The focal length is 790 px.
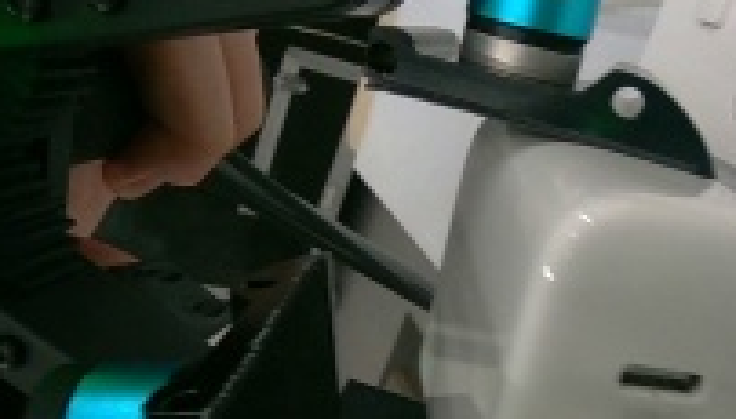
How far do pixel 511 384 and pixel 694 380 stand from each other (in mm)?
14

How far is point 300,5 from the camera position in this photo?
86 mm

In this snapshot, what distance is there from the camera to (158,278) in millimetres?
135

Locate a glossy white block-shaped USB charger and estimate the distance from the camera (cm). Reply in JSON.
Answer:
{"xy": [617, 406], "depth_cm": 5.7}

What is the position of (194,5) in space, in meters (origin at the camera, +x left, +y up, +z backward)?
(0.017, 0.021, -0.086)

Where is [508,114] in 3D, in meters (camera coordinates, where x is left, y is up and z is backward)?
(-0.013, 0.009, -0.074)

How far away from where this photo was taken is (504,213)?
0.066 m

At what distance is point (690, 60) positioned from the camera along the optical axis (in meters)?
0.252

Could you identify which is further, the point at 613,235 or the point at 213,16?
the point at 213,16

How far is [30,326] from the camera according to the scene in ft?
0.325

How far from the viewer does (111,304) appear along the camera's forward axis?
122 millimetres

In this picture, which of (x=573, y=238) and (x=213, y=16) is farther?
(x=213, y=16)

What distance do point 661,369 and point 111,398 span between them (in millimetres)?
58

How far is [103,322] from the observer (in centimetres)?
11.6

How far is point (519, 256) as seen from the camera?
0.059 metres

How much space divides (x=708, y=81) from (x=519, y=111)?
0.647 ft
